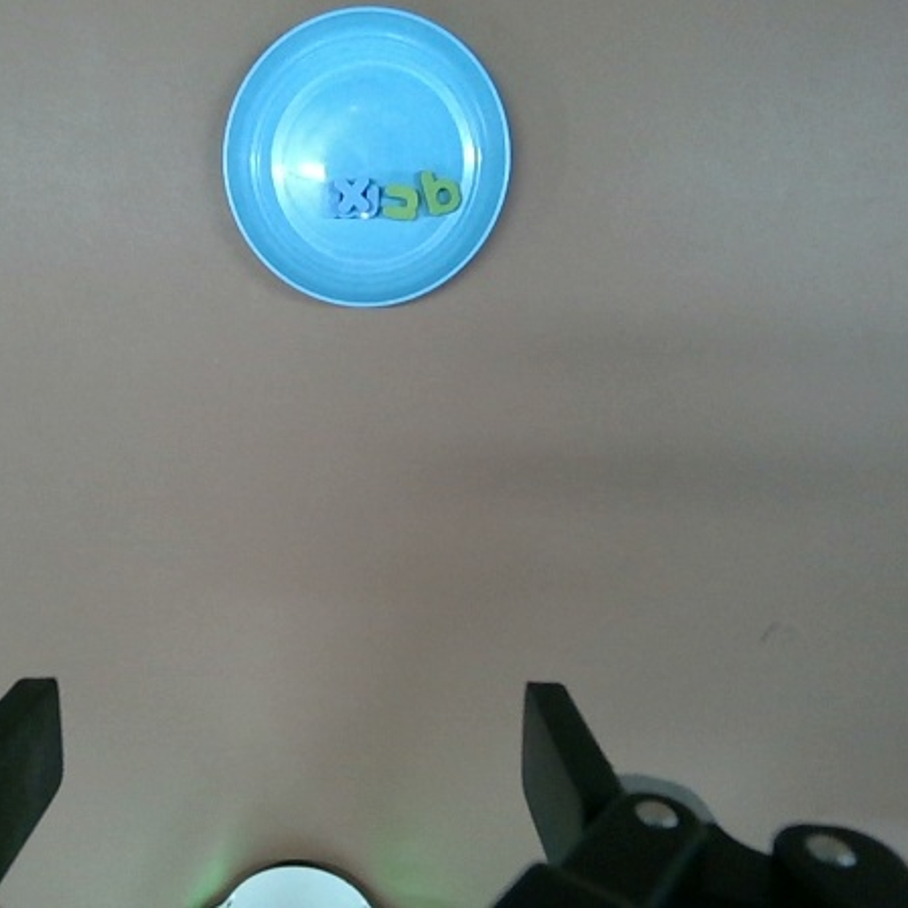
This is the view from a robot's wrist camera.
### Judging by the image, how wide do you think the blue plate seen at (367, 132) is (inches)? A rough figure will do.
About 8 in

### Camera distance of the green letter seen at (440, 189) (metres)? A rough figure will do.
About 0.56 m

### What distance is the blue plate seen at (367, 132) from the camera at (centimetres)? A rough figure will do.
About 56 cm

